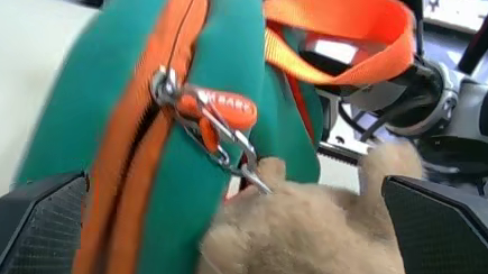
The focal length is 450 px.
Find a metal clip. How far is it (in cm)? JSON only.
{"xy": [167, 92], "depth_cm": 13.4}
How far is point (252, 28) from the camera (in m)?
0.165
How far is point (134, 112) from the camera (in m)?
0.130
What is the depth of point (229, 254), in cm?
12.1
